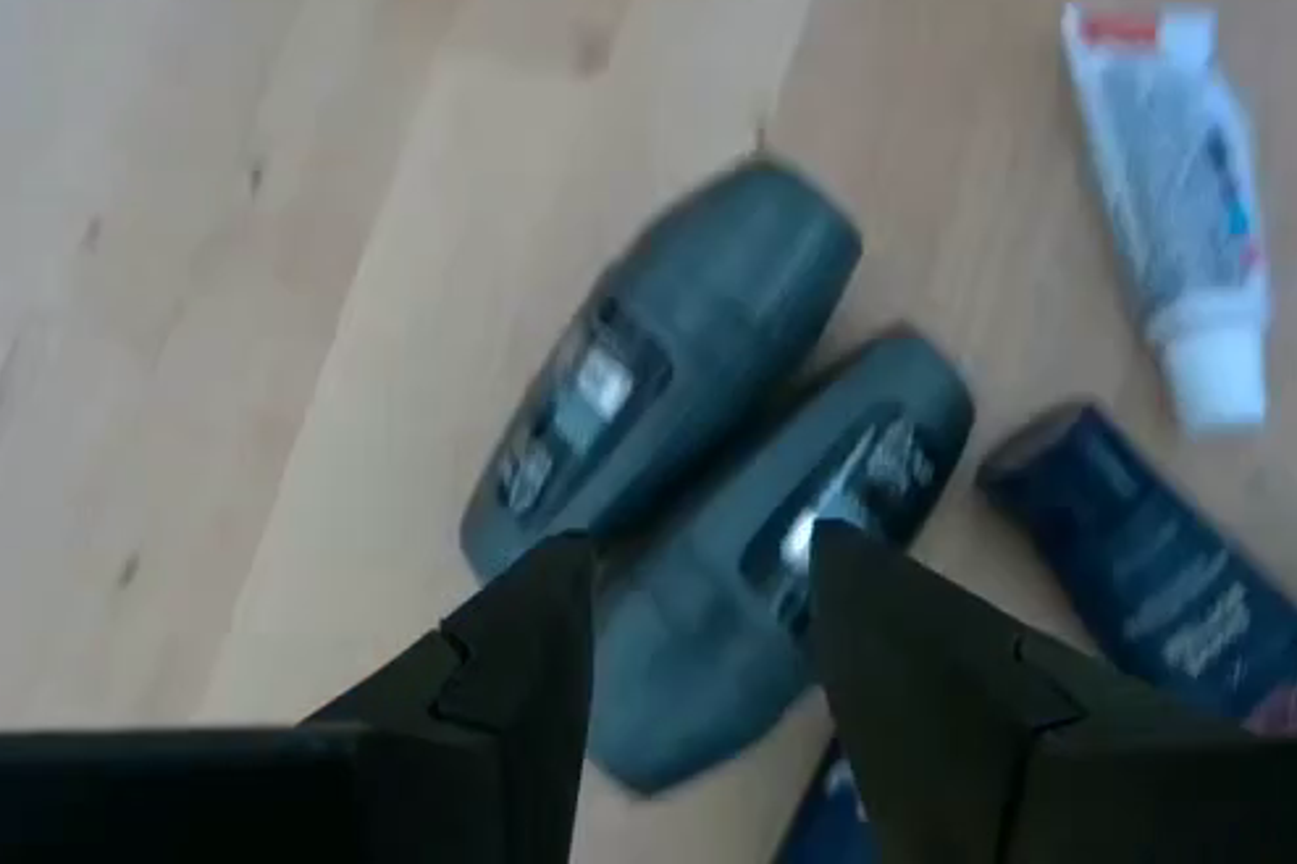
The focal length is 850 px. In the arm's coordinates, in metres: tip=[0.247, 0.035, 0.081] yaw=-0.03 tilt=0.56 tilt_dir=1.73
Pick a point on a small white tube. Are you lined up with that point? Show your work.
Small white tube: pixel (1167, 119)
Where the gripper would land: (703, 555)
Offset right in the picture ≈ 0.102 m
Offset up in the picture ≈ 0.094 m
Picture right, in the arm's axes = (cos(yaw), sin(yaw)) = (cos(-0.03), sin(-0.03)) = (1.000, -0.030)
Picture up, in the arm's axes = (-sin(yaw), cos(yaw)) = (0.030, 1.000)
Move = offset right × picture right + offset up × picture up = 0.102 × (1.000, -0.030) + 0.094 × (0.030, 1.000) = (0.105, 0.091) m
New position = tip + move = (0.247, 0.035) + (0.105, 0.091) = (0.352, 0.126) m
Length of the move = √(0.105² + 0.091²) = 0.139 m
Lined up (within 0.02 m)? 0.139 ≥ 0.02, so no
